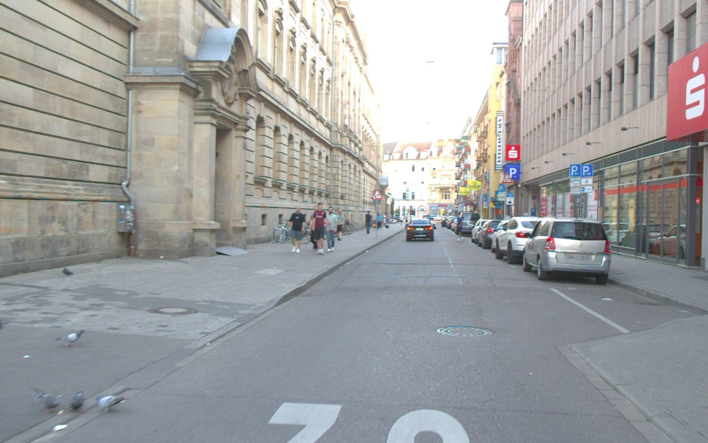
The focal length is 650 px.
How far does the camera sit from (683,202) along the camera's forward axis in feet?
65.8

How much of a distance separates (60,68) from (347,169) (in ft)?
134

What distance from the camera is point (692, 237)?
77.9 ft

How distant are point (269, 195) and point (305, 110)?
1023cm

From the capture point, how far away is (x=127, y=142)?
60.7ft

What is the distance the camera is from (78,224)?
613 inches

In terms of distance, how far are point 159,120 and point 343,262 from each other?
7.31 m

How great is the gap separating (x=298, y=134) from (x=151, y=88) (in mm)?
20310

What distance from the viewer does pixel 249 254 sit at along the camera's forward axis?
21.3m

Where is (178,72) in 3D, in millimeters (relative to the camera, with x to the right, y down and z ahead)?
(-4987, -4018, 18346)

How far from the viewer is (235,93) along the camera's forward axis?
2198 cm

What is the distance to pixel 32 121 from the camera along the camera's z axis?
1405 cm

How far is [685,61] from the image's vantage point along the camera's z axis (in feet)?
54.7

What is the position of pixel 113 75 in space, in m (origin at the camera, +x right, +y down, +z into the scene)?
(-6.57, -3.79, 17.67)

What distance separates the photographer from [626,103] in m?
25.3

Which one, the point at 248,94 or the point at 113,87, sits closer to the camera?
the point at 113,87

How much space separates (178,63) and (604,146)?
18.8m

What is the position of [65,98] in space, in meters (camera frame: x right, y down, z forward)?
(-6.86, -2.78, 15.39)

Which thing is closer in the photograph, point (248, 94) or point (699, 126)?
point (699, 126)

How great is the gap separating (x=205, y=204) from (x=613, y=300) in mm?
11905

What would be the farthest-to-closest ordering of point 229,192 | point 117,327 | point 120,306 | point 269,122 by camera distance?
point 269,122 → point 229,192 → point 120,306 → point 117,327

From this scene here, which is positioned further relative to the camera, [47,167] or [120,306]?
[47,167]

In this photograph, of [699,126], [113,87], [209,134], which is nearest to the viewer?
[699,126]
